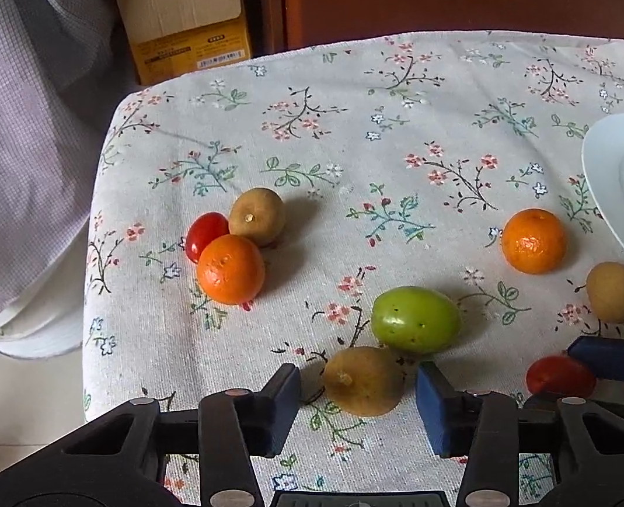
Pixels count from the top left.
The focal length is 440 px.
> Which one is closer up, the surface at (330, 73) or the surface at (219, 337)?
surface at (219, 337)
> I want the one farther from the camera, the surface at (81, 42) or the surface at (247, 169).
surface at (81, 42)
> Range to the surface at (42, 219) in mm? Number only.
405
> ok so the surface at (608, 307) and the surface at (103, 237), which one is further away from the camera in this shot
surface at (103, 237)
